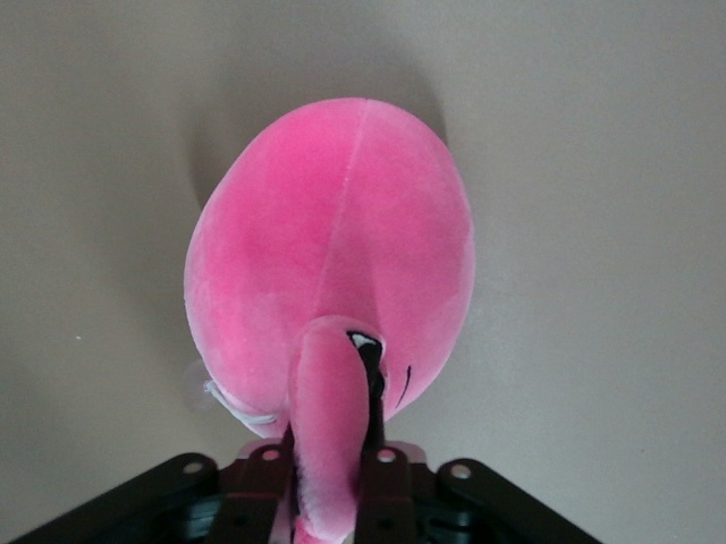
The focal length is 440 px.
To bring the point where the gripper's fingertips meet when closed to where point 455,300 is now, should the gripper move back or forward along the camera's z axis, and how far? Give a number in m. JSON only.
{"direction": "forward", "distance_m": 0.029}

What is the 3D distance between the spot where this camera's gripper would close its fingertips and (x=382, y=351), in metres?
0.038

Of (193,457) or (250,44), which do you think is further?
(250,44)

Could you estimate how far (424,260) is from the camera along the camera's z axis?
0.589ft

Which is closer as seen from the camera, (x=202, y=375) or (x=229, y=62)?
(x=229, y=62)

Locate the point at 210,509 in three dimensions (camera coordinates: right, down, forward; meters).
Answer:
(-0.038, 0.057, 0.108)

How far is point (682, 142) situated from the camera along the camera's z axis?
0.793ft

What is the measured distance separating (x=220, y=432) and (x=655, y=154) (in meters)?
0.390

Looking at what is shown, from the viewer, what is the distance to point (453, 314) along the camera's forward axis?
195 mm

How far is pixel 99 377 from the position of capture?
1.219ft

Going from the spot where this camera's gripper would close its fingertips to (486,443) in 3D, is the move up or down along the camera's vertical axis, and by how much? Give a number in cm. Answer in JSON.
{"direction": "down", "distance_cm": 8.0}

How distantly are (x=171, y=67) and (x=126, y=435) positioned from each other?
332mm

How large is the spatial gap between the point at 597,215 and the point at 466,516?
221 mm

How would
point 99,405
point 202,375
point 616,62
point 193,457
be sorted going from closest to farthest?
point 193,457 → point 616,62 → point 202,375 → point 99,405

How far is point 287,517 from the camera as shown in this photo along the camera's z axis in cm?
11.1

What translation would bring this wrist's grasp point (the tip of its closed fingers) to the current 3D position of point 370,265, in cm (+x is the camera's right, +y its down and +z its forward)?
(1.2, -6.7, 0.8)

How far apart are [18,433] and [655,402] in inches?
22.18

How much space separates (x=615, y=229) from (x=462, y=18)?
15.4 cm

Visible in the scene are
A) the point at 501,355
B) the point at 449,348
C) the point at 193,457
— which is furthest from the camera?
the point at 501,355

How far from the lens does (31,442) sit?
422mm

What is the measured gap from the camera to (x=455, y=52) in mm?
229

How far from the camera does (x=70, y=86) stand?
9.97 inches

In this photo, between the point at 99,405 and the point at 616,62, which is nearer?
the point at 616,62

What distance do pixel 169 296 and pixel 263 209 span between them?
183mm

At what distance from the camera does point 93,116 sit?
260 millimetres

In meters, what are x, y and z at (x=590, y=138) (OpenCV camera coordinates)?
(0.126, -0.077, 0.245)

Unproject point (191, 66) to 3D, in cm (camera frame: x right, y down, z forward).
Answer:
(-9.7, -11.7, 24.2)
